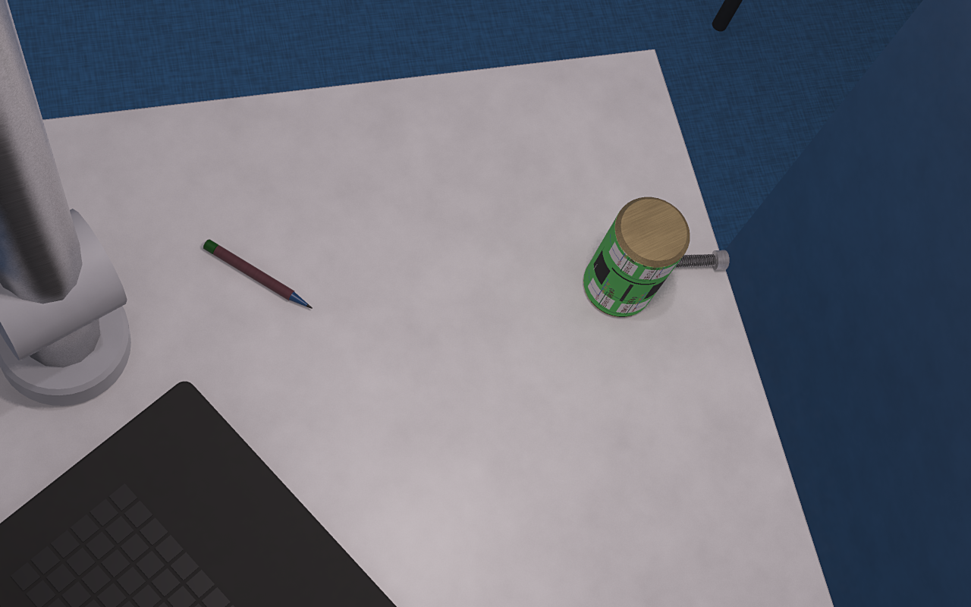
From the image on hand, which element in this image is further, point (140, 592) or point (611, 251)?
point (611, 251)

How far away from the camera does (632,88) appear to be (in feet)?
4.454

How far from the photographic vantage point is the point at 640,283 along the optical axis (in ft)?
3.880

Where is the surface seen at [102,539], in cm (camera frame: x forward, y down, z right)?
(109.1, 18.8, -30.5)

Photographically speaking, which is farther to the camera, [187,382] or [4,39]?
[187,382]

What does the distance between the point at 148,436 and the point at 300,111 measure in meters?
0.344

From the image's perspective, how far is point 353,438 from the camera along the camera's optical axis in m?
1.172

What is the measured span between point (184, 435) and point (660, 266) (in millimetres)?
421

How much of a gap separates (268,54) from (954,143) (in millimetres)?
1290

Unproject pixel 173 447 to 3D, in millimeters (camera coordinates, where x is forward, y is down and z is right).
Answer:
(1130, 119, -258)

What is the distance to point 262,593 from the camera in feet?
3.599

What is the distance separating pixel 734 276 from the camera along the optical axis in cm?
199.8

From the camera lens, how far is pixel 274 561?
110.8cm

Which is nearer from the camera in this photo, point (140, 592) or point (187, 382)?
point (140, 592)

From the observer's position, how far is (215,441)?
44.79 inches

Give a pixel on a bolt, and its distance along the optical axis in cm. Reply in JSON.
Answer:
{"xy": [706, 260], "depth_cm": 128.1}

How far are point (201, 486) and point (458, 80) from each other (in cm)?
46.8

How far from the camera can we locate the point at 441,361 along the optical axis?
1.212 meters
